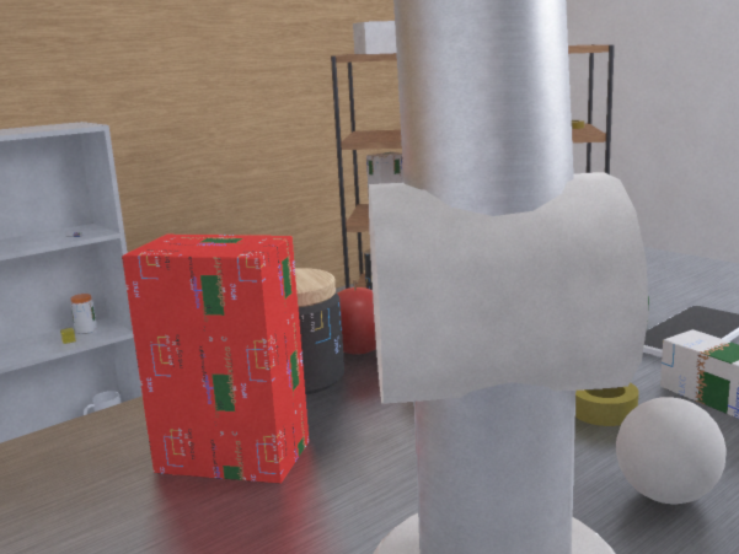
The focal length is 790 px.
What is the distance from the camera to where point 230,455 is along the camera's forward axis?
21.70 inches

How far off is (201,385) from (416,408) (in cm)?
22.1

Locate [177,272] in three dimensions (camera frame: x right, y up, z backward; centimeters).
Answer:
(-12.5, 0.3, -52.0)

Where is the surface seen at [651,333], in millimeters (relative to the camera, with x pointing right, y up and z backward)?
(275, -55, -758)

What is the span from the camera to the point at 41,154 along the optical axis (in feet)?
7.91

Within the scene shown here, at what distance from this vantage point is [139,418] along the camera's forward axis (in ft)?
2.17

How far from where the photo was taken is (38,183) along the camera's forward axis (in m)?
2.42

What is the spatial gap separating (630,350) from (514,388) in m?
0.05

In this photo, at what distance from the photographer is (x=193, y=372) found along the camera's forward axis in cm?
53.9

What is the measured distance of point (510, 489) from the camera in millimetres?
341

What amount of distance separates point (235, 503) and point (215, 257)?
0.17m

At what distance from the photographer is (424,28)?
1.062ft

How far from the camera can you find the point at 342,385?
0.70 meters

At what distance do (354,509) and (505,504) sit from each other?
0.624ft

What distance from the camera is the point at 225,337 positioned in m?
0.53

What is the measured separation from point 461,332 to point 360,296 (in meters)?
0.44

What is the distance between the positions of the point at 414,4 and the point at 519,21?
0.04m

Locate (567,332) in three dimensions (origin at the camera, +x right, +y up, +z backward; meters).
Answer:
(0.079, -0.022, -0.310)
